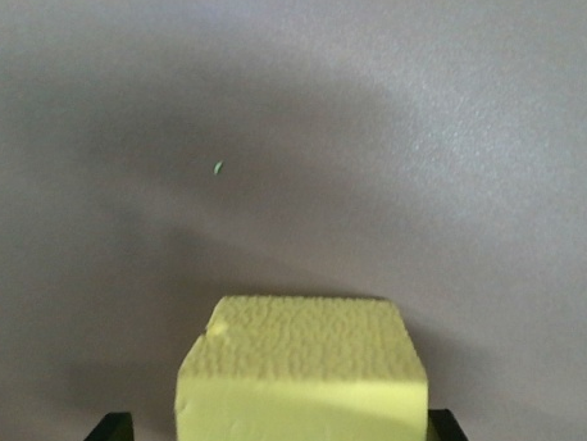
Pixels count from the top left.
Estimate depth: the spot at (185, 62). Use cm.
15.4 cm
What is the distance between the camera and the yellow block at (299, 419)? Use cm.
11.1 cm
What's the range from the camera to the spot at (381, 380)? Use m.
0.110 m
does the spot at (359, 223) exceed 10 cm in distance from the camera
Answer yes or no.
yes
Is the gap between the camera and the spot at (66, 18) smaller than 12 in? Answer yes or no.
yes
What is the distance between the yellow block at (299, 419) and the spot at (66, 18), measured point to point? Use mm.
134 mm
